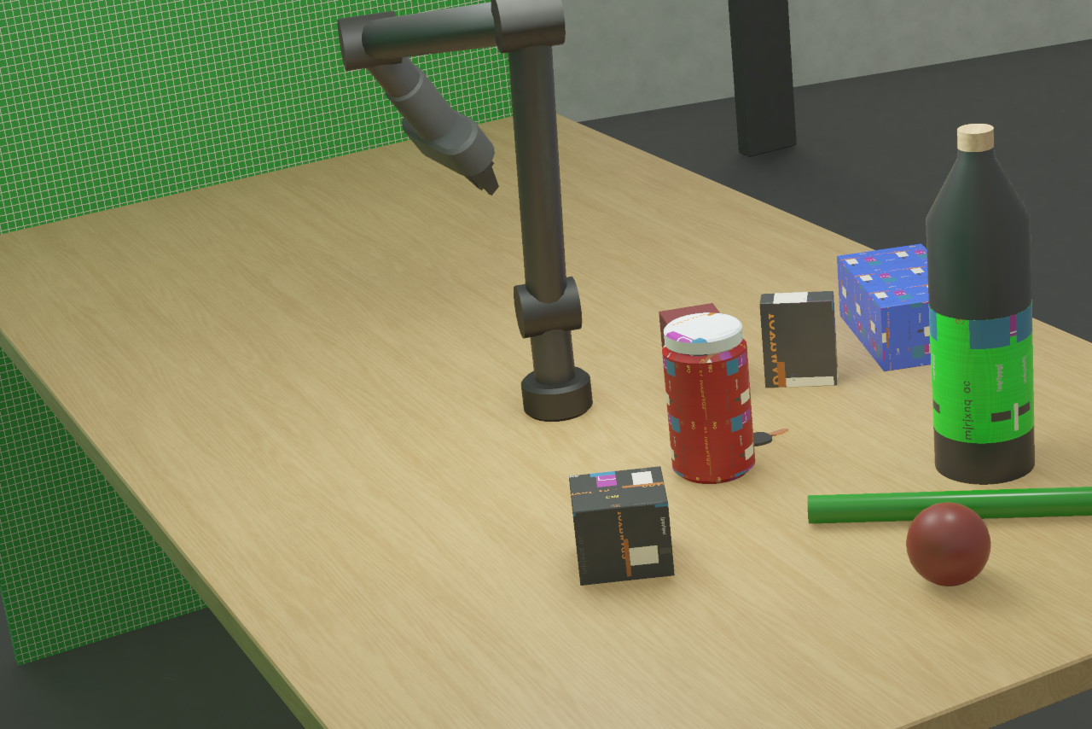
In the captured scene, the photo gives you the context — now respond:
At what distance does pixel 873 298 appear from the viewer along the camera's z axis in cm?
212.9

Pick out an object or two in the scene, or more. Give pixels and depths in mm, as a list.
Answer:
- bottle (980, 319): 1814 mm

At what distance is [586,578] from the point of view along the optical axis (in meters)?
1.771

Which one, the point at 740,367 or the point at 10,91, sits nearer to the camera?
the point at 740,367

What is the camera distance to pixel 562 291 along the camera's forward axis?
2.060 m

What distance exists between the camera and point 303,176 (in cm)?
298.8

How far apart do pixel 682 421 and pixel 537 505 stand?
5.97 inches

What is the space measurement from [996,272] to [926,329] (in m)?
0.323

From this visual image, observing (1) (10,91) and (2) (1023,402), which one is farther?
(1) (10,91)

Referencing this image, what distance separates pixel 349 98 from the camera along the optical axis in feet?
9.993

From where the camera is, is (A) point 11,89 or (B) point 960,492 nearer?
(B) point 960,492

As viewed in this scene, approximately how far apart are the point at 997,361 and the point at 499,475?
0.473 metres

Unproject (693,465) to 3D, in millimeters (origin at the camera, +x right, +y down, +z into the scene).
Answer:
(133, 91, 1921)

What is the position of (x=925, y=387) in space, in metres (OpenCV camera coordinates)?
(0.370, 0.022, 2.083)

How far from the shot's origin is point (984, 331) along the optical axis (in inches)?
71.54

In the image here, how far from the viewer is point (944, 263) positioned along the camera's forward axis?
5.942ft

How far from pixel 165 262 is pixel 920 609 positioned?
131.4cm

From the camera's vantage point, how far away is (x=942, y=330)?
6.032 feet
